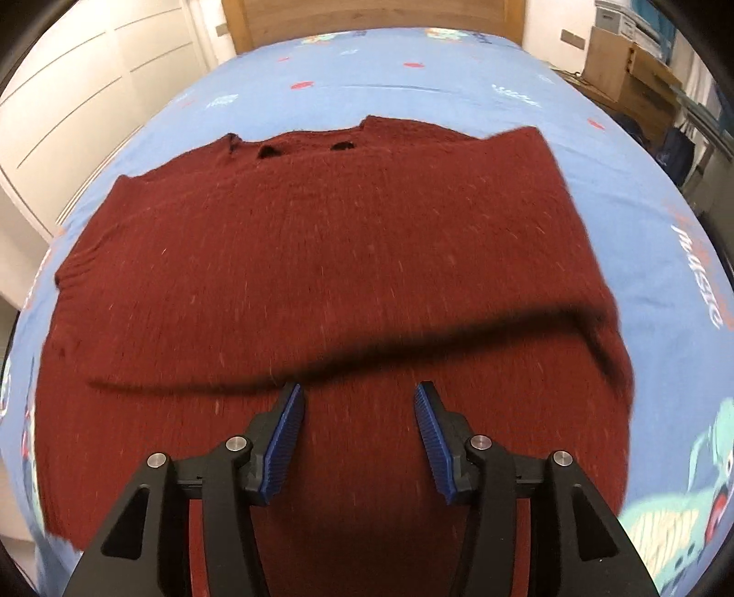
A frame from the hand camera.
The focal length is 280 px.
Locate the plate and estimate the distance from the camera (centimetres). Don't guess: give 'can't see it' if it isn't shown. can't see it
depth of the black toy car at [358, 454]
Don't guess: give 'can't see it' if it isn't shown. can't see it
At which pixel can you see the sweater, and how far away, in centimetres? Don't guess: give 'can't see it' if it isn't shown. [320, 256], 13.8 centimetres
